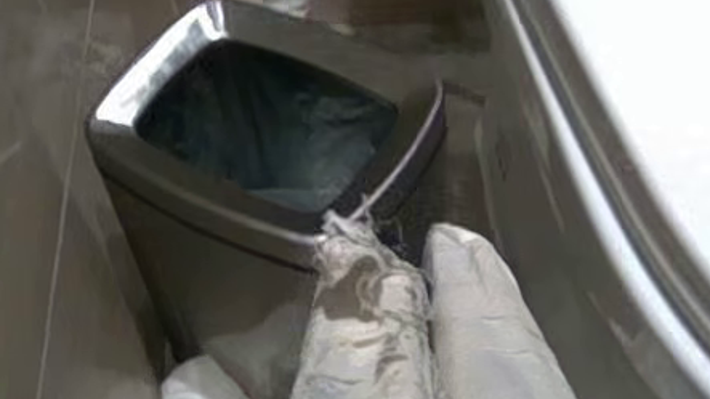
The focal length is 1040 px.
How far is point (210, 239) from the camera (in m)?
0.710
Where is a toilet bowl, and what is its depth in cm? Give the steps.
Position in the image: (268, 127)
Opposite edges: (153, 297), (373, 46)
Apparent size = √((373 - 153)² + (297 - 46)²) = 334 px
True size ≈ 25.7 cm
Depth = focal length · true size / apparent size = 1040 · 25.7 / 334 = 80.0 cm
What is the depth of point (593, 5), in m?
0.518
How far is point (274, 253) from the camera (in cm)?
67.4
